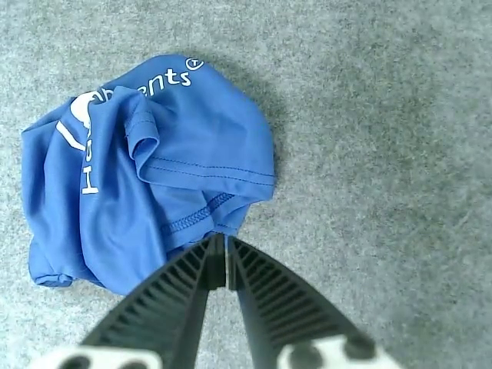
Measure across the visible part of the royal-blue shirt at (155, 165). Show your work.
Real span ~ 17.9 cm
Opposite edges: (32, 232), (258, 110)
Span in pixels = sqrt((258 - 32)**2 + (232 - 110)**2) = 257 px
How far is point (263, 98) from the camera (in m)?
0.27
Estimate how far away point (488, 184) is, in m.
0.25
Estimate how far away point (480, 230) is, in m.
0.26
